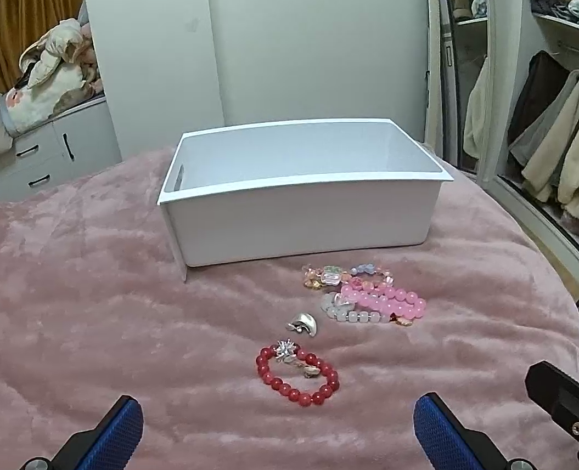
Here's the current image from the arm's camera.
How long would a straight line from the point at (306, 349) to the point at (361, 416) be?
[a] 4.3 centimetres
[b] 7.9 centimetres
b
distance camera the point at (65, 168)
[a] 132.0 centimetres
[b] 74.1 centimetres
a
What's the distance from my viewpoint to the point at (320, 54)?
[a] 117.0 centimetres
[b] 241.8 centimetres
a
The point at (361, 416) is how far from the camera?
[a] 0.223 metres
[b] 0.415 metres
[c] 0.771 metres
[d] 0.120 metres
a
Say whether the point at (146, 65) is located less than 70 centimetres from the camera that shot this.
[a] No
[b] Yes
a
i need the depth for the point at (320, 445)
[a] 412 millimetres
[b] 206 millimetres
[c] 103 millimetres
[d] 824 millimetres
b
